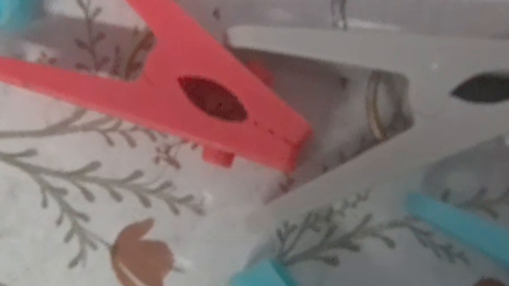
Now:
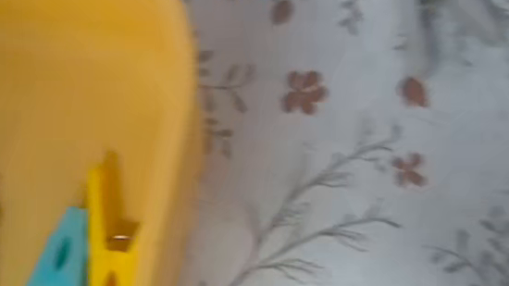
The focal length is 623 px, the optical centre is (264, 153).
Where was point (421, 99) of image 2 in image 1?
out of view
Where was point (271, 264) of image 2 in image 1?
out of view
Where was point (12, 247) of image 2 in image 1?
out of view
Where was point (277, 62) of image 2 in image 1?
out of view
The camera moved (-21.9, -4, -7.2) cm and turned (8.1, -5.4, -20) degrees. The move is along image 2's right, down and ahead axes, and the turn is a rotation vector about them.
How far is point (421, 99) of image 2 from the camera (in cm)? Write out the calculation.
In image 1: out of view, so can't triangulate
Depth ≈ 22.0 cm
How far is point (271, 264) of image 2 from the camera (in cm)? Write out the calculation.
In image 1: out of view, so can't triangulate
Depth ≈ 21.4 cm
